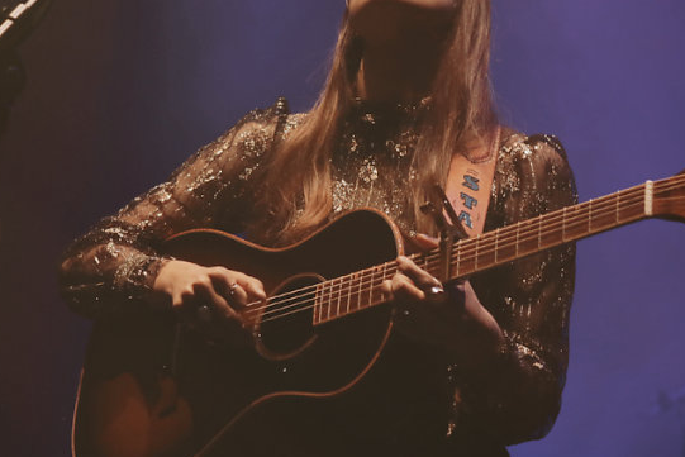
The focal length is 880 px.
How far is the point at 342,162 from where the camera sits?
249cm

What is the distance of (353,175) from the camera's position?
2.44 metres

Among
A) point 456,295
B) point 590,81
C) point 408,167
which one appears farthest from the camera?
point 590,81

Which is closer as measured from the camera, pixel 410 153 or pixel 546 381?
pixel 546 381

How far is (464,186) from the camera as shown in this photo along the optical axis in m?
2.27

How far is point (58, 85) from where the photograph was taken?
6783 millimetres

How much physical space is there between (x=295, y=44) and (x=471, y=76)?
4.74m

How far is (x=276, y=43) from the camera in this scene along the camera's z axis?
7.19 m

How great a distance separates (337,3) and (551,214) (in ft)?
18.2

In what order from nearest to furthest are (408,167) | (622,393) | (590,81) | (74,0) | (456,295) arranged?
(456,295) → (408,167) → (74,0) → (590,81) → (622,393)

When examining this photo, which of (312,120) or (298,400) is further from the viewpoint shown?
(312,120)

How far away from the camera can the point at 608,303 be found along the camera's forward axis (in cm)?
904

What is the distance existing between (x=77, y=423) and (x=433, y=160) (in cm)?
118

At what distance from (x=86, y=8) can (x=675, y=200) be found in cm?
569

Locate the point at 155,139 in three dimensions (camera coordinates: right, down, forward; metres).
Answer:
(-1.57, -0.74, 7.25)

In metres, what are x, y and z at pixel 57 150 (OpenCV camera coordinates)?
(-2.35, -0.65, 7.04)

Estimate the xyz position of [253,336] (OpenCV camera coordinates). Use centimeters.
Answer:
(-22, 26, 213)

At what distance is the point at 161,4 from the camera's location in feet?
22.4

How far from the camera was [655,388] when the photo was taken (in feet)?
30.6

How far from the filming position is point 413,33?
103 inches

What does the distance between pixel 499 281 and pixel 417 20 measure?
2.78ft

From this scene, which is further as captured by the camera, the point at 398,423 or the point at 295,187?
the point at 295,187

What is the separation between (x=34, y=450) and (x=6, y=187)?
243cm
